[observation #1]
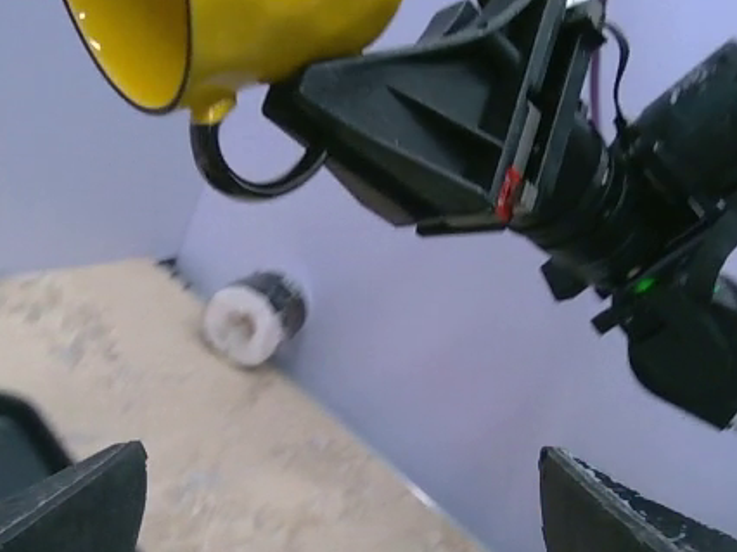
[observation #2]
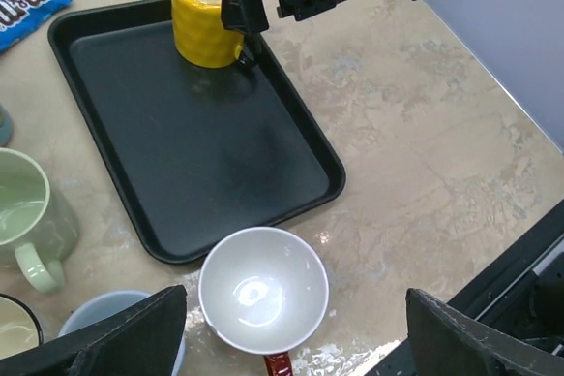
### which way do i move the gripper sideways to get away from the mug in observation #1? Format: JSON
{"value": "right"}

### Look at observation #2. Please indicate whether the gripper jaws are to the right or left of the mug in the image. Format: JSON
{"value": "right"}

